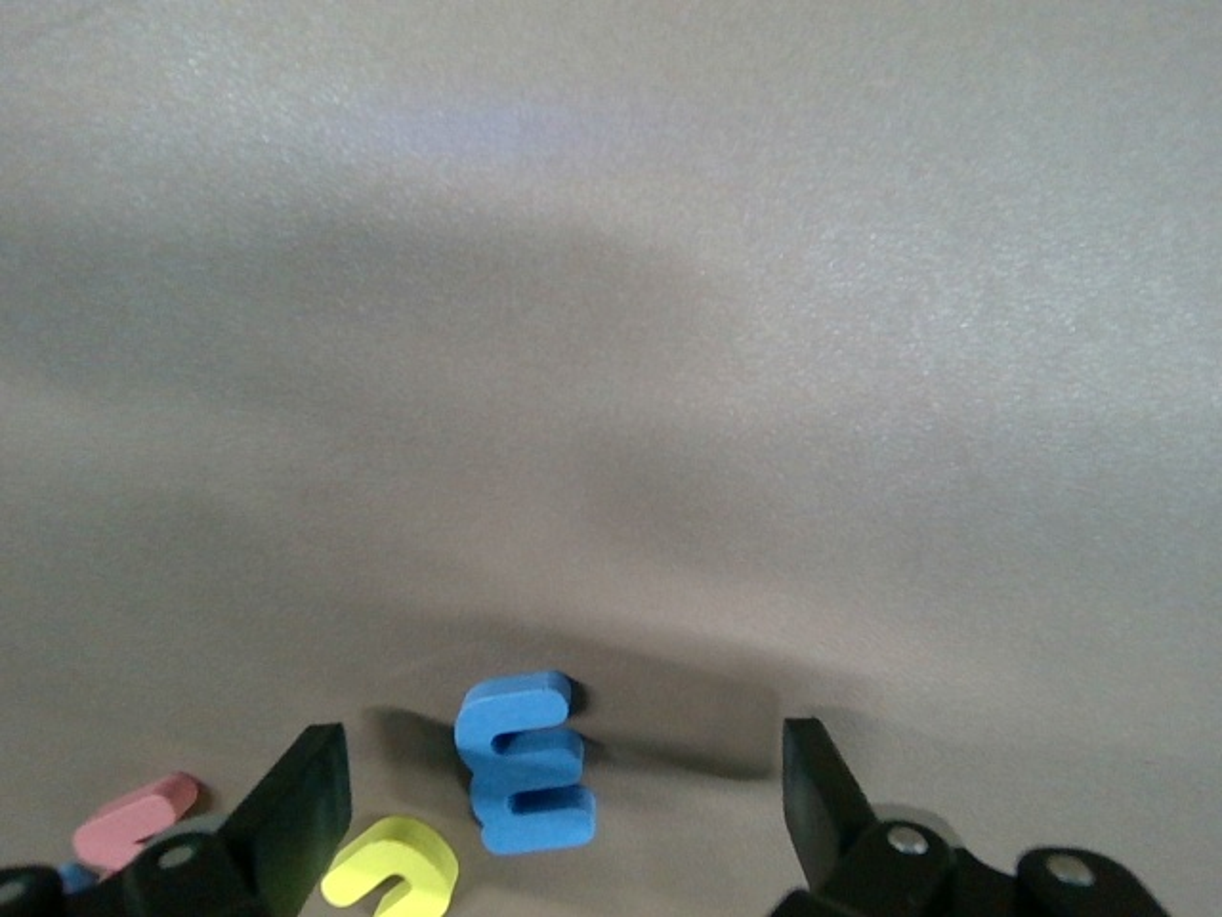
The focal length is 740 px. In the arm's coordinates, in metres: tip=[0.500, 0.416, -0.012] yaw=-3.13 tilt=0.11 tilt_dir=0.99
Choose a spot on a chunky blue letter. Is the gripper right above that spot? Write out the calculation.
Chunky blue letter: at (522, 763)
Spot straight below the gripper: (566, 730)
Error right in the picture ≈ -0.007 m
Error up in the picture ≈ 0.003 m
Picture right, in the arm's axes = (cos(yaw), sin(yaw)) = (cos(-3.13), sin(-3.13)) = (-1.000, -0.012)
Picture up, in the arm's axes = (-sin(yaw), cos(yaw)) = (0.012, -1.000)
Move = error right · picture right + error up · picture up = -0.007 · (-1.000, -0.012) + 0.003 · (0.012, -1.000) = (0.007, -0.003) m
Target = tip + move = (0.500, 0.416) + (0.007, -0.003) = (0.507, 0.413) m
Distance to move = √(0.007² + (-0.003)²) = 0.008 m
Lined up (within 0.02 m)? 0.008 < 0.02, so yes
